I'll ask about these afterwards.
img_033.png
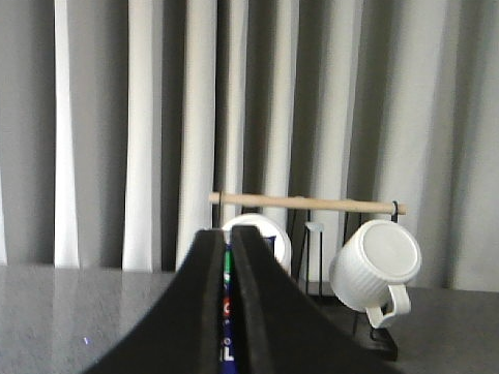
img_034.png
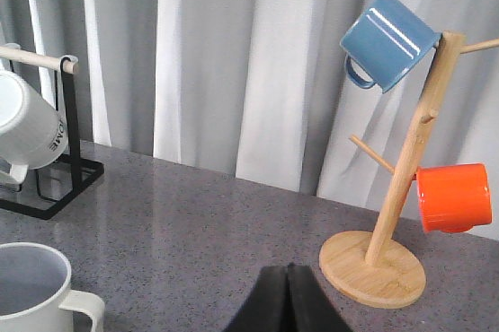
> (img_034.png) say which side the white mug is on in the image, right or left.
left
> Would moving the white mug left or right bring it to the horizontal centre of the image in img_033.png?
left
